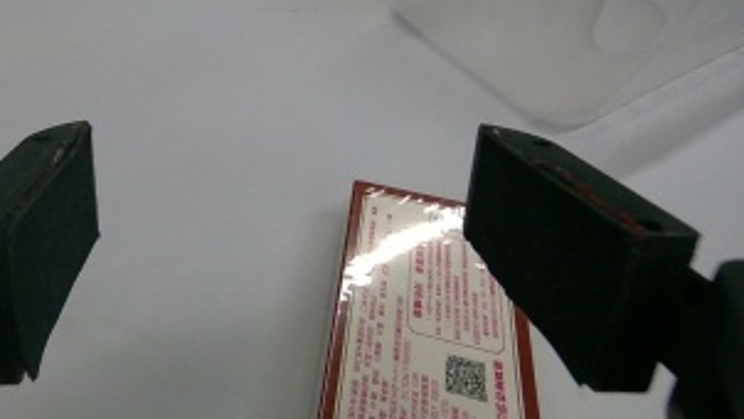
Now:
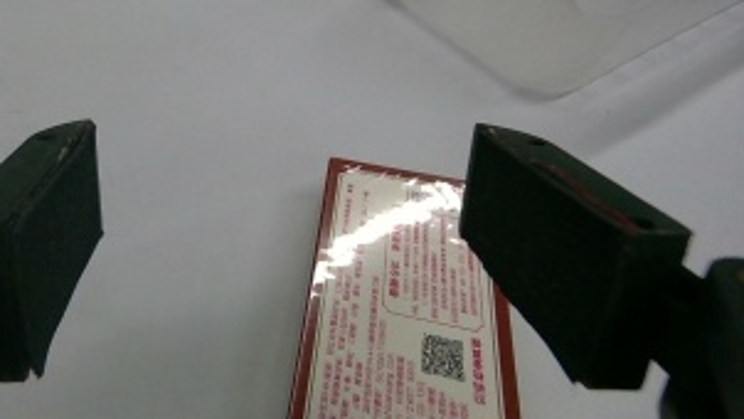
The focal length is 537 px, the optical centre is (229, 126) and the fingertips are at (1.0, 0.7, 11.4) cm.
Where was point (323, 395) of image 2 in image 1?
[351, 411]
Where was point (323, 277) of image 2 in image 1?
[349, 295]
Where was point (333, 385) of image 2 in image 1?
[360, 402]
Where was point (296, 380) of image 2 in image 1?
[324, 396]
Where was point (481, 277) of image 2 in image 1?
[502, 301]
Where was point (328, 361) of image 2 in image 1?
[355, 377]
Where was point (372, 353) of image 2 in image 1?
[398, 371]
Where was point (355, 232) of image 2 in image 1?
[380, 253]
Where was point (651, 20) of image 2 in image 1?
[666, 57]
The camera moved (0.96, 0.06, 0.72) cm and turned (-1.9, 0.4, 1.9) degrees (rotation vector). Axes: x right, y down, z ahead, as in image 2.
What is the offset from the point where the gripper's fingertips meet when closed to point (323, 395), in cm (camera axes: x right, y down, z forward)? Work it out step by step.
In image 1: (351, 411)
Lens distortion: small
With the camera's turn undone = (351, 411) rotated by (1.9, -0.4, -1.9) degrees = (354, 384)
Disparity in x = 354 - 323 = 31 px
Pixels from centre = 354 - 229 = 125 px
Depth = (focal length · move right - pixels from centre · move ahead) / disparity = (537 · 0.96 - 125 · 0.72) / 31 = (515.52 - 90) / 31 = 425.52 / 31 = 13.7 cm
Right of the camera = (x - centre x) · depth / focal length = (323 - 229) · 13.7 / 537 = 2.4 cm
Down from the camera = (y - centre y) · depth / focal length = (395 - 126) · 13.7 / 537 = 6.9 cm
From the fingertips = (right, down, depth) - fingertips = (2.4, 6.9, 13.7) - (1.0, 0.7, 11.4) = (1.4, 6.2, 2.3) cm
Between the fingers? no
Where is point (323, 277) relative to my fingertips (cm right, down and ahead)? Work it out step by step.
In image 1: (349, 295)
Lens distortion: small
With the camera's turn undone = (349, 295) rotated by (1.9, -0.4, -1.9) degrees = (349, 271)
Disparity in x = 349 - 323 = 26 px
Pixels from centre = 349 - 229 = 120 px
Depth = (focal length · move right - pixels from centre · move ahead) / disparity = (537 · 0.96 - 120 · 0.72) / 26 = (515.52 - 86.4) / 26 = 429.12 / 26 = 16.5 cm
Right of the camera = (x - centre x) · depth / focal length = (323 - 229) · 16.5 / 537 = 2.9 cm
Down from the camera = (y - centre y) · depth / focal length = (277 - 126) · 16.5 / 537 = 4.6 cm
From the fingertips = (right, down, depth) - fingertips = (2.9, 4.6, 16.5) - (1.0, 0.7, 11.4) = (1.9, 3.9, 5.1) cm
Between the fingers? no
